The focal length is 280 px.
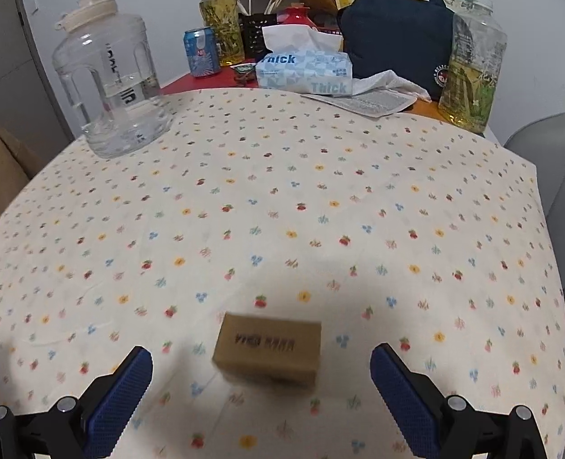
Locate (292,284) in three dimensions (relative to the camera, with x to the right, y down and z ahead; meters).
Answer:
(0.006, 0.033, 0.165)

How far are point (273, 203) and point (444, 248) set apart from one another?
0.446 ft

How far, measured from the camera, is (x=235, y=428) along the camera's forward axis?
0.11 m

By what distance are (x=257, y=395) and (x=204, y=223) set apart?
12.9 centimetres

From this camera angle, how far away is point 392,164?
25.1cm

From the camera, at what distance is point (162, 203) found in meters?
0.22

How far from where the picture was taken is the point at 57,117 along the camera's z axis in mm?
1156

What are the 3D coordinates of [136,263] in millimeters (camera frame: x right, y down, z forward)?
(-106, 22, 180)

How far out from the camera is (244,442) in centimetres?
10.4

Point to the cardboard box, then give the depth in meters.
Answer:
(270, 354), 0.107 meters

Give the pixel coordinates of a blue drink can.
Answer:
(201,51)

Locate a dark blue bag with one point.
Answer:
[394, 35]

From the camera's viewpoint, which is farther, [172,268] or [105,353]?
[172,268]

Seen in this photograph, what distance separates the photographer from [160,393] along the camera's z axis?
11.9cm

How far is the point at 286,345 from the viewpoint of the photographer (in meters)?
0.11

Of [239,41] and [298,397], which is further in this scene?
[239,41]

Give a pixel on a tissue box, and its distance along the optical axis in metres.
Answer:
[306,71], 0.344 metres

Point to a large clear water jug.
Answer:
[111, 85]

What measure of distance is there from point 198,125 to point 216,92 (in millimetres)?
100

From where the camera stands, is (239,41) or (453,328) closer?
(453,328)

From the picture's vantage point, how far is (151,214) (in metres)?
0.21

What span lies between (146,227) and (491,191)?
33.7 centimetres
